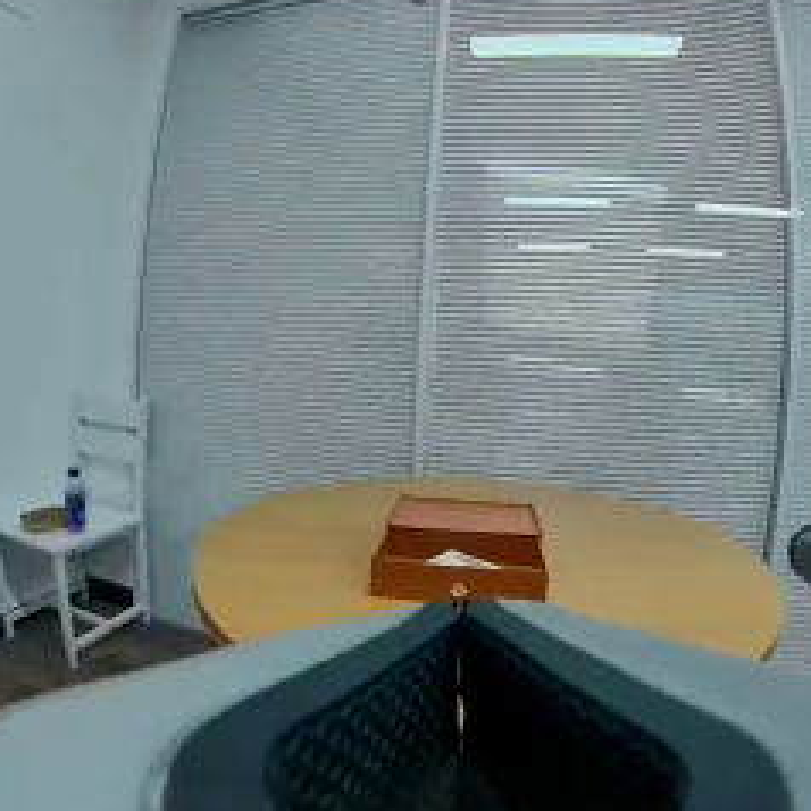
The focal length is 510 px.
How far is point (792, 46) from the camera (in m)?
1.417
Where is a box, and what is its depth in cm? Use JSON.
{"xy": [444, 550], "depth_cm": 79.2}
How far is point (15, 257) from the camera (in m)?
1.423
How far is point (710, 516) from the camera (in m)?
1.459
